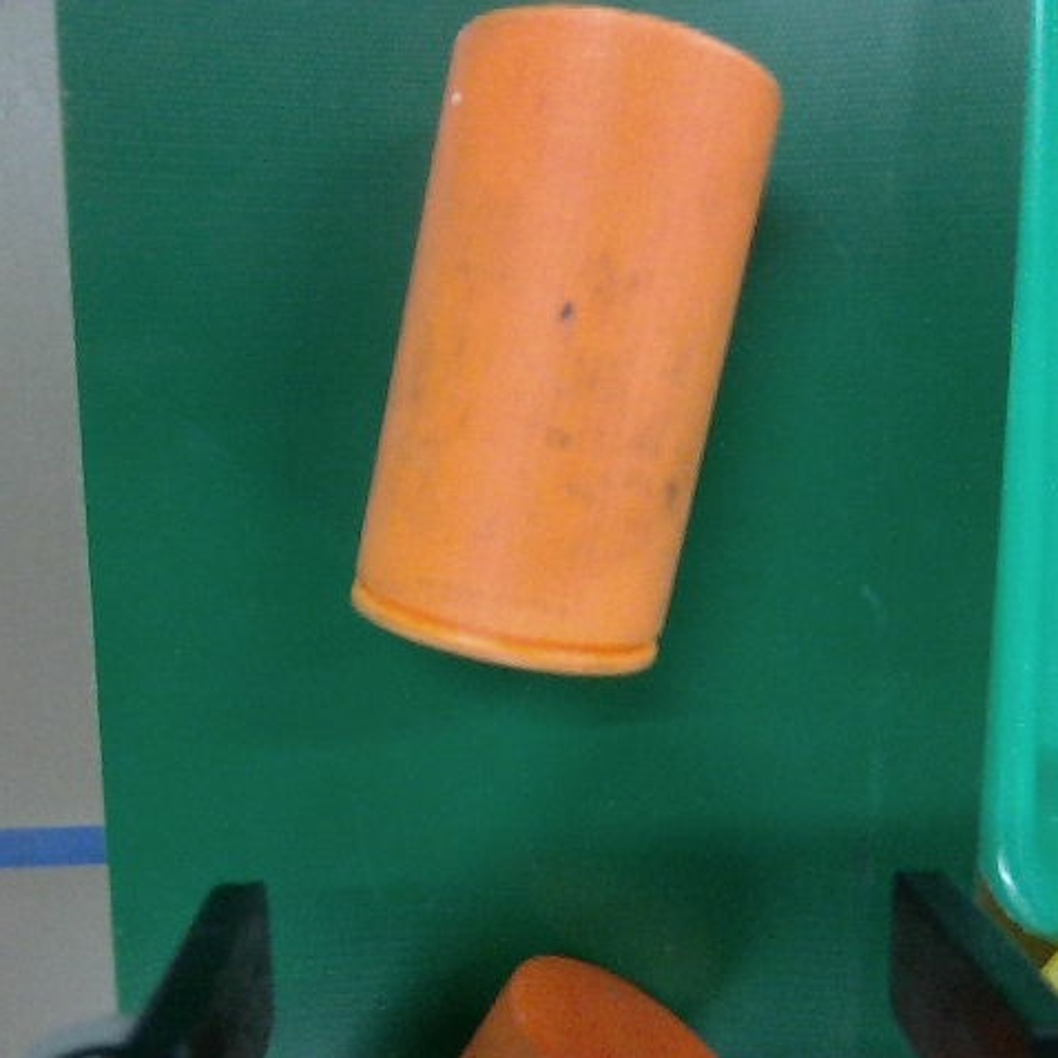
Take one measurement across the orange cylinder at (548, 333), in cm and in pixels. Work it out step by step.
Physical span ≈ 4.5 cm
Edge pixels: (405, 305), (720, 368)
Span in the image = √((720 - 405)² + (368 - 305)²) = 321 px
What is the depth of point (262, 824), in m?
0.174
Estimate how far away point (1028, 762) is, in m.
0.223
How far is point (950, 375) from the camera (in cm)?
16.5
